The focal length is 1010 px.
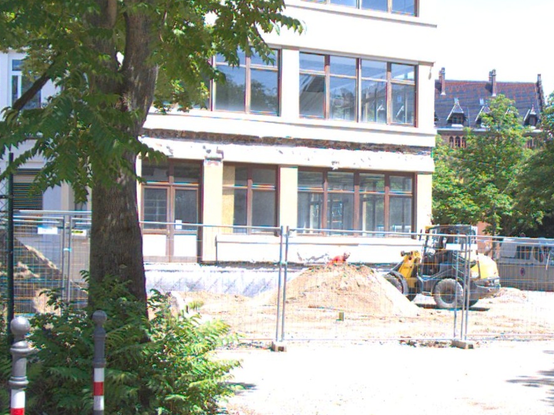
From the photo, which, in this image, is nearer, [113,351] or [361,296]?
[113,351]

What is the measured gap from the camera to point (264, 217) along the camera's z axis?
132ft

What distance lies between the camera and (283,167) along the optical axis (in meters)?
38.0

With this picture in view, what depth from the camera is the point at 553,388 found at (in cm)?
1225

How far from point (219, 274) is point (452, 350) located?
65.3 feet

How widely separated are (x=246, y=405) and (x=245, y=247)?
26813 mm

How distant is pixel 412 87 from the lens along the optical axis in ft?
133

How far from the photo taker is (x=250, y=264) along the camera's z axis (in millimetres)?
37410

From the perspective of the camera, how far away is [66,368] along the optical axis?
28.8 ft

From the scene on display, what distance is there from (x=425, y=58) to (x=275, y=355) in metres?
25.8

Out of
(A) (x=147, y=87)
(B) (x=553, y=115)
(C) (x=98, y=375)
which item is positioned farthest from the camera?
(B) (x=553, y=115)

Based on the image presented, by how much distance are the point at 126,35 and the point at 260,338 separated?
32.6ft

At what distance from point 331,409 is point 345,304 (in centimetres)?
1721

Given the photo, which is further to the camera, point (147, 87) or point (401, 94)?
point (401, 94)

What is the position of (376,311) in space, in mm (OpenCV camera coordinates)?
(2711, 2694, 27477)

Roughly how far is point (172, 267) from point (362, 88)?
45.9 ft

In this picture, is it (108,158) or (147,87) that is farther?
(147,87)

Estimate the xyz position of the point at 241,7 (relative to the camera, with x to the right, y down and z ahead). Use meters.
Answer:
(-0.29, -1.63, 8.87)

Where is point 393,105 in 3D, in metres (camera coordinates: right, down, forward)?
(4.95, -4.16, 43.28)

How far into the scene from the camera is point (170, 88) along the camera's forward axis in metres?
8.78

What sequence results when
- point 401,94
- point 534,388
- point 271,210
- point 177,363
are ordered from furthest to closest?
1. point 401,94
2. point 271,210
3. point 534,388
4. point 177,363

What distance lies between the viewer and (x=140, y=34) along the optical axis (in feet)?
32.4

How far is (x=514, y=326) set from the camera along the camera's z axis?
2404cm
